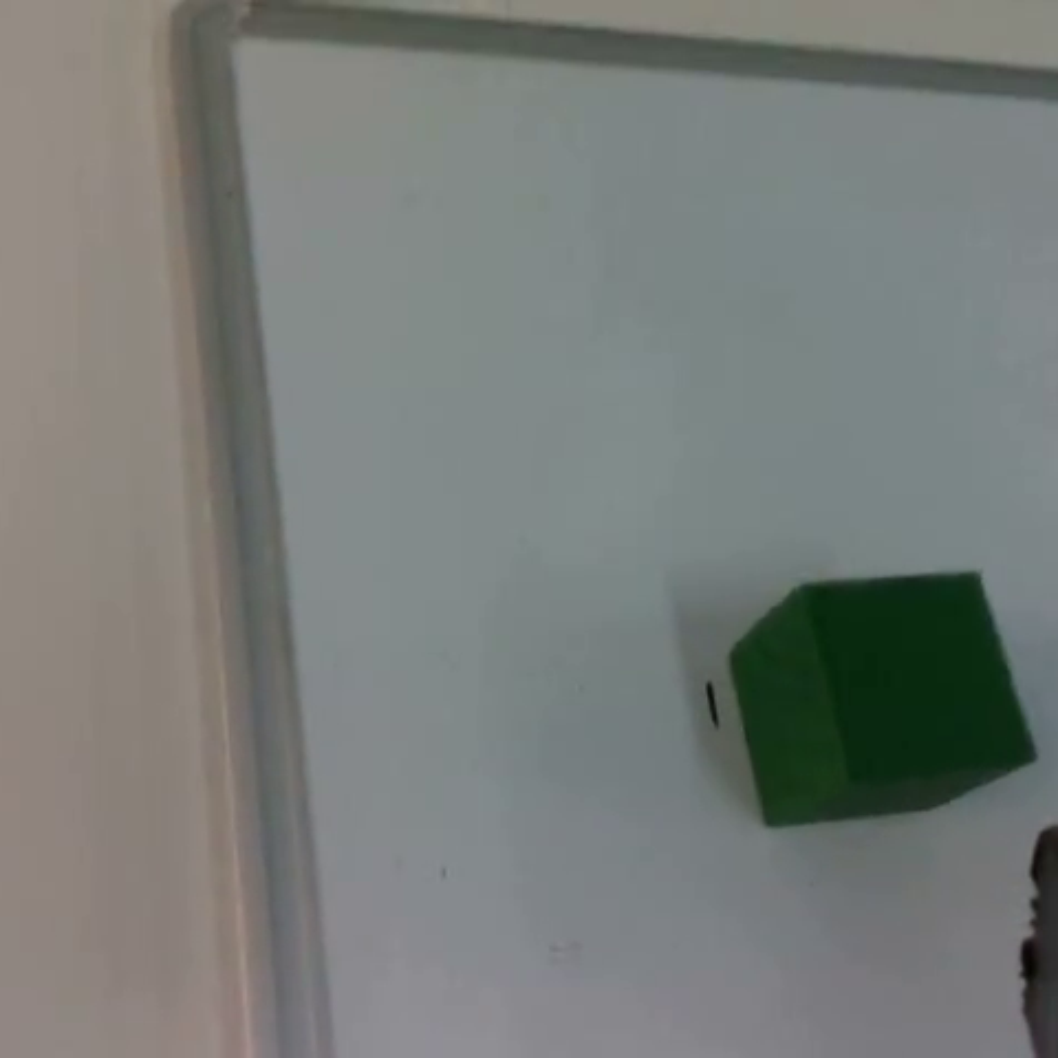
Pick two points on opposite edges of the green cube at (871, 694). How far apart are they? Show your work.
Physical size ~ 6.9 cm
Endpoints: (740, 723), (1007, 665)
Size in pixels = sqrt((1007 - 740)**2 + (723 - 665)**2) = 273 px
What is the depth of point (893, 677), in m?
0.313
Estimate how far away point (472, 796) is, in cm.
32.6
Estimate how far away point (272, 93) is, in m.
0.403
